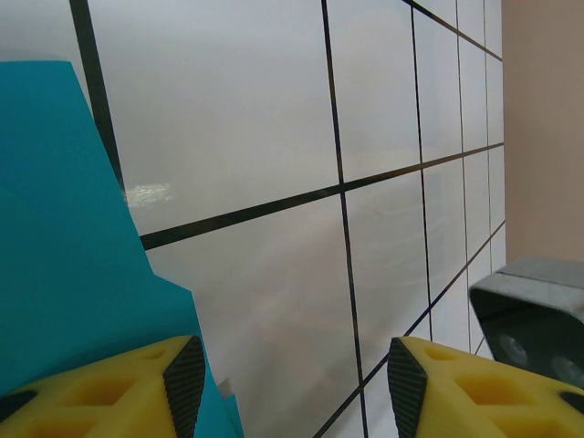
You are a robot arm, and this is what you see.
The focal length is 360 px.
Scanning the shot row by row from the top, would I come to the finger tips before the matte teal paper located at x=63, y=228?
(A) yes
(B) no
B
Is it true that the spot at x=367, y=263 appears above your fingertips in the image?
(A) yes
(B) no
A
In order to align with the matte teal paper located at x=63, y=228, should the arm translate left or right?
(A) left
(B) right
A
